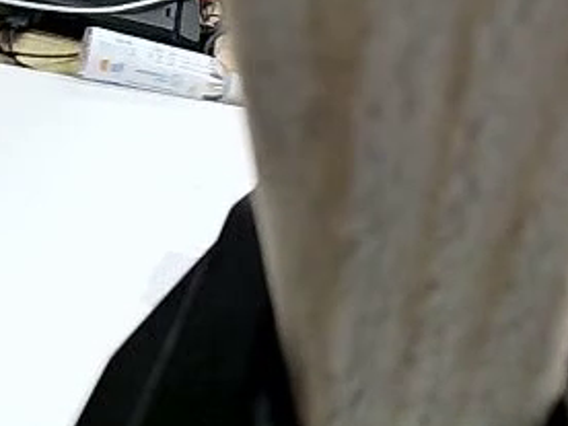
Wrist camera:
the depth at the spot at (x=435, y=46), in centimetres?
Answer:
About 4.3 cm.
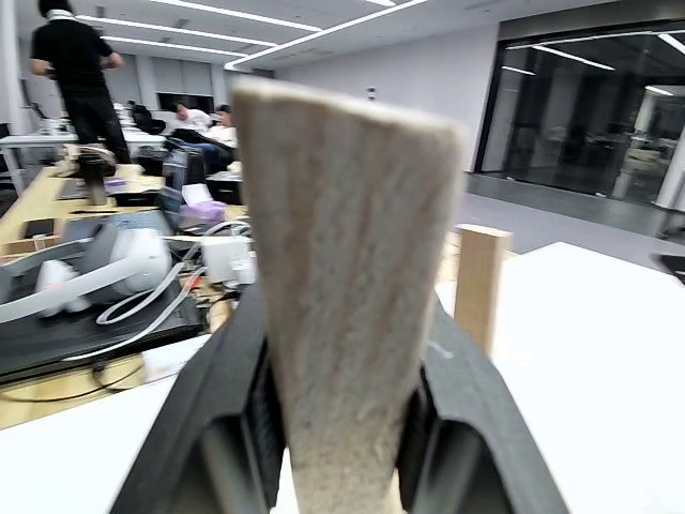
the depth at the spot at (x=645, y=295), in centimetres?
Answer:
About 71.0 cm.
